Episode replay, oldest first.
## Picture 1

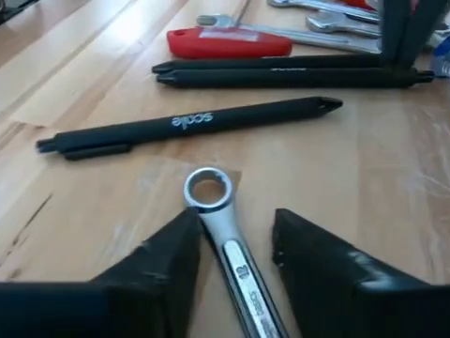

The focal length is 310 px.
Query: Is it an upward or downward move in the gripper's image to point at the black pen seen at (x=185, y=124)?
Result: up
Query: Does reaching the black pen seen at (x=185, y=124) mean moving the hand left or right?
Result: left
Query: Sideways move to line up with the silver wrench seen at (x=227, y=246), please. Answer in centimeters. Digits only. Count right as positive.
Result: -0.5
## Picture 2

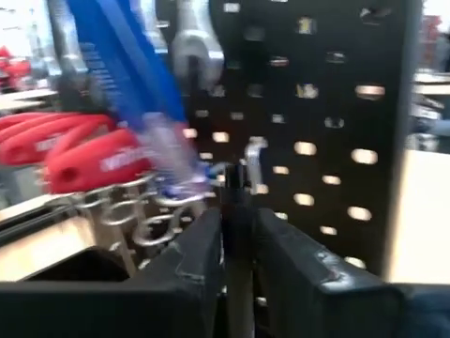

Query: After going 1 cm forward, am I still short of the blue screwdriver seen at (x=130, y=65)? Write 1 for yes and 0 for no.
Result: 1
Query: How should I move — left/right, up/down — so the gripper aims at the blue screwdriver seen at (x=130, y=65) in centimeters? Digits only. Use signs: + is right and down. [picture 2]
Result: (-4.1, -5.3)
